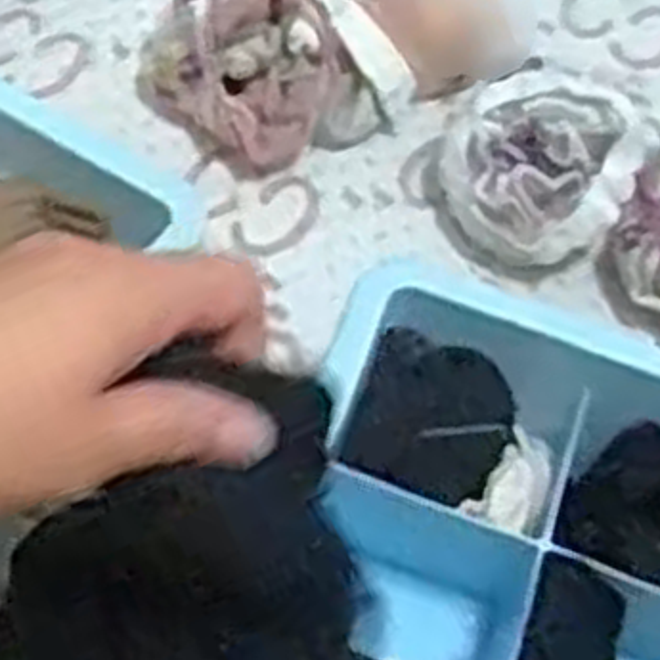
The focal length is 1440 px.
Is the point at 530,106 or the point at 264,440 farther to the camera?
the point at 530,106

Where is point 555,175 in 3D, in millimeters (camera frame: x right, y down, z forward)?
(87, -60, 557)

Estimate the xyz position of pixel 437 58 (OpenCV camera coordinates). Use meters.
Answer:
(0.046, -0.116, 0.611)

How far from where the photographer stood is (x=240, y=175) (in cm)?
57.8

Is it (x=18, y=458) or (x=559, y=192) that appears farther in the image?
(x=559, y=192)

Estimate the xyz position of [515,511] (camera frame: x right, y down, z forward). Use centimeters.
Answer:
(5.9, 5.7, 46.6)

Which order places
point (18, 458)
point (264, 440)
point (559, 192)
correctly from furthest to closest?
point (559, 192) > point (264, 440) > point (18, 458)

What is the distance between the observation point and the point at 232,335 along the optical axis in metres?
0.376

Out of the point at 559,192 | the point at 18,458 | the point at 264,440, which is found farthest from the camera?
the point at 559,192

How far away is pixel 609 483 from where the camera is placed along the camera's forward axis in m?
0.495

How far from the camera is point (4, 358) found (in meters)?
0.321

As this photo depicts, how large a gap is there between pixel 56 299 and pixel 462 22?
1.088 feet

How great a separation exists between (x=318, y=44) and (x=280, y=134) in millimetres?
42

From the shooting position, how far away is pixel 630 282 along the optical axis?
0.555 metres

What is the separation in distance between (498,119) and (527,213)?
41 mm

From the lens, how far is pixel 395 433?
484mm

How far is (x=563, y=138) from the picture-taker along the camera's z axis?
561 millimetres

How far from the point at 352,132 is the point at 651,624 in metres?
0.221

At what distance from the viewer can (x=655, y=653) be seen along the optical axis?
19.52 inches

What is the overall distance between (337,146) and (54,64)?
126 mm

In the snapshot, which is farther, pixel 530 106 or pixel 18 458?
pixel 530 106

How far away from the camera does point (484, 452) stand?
486 mm

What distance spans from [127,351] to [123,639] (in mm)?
134
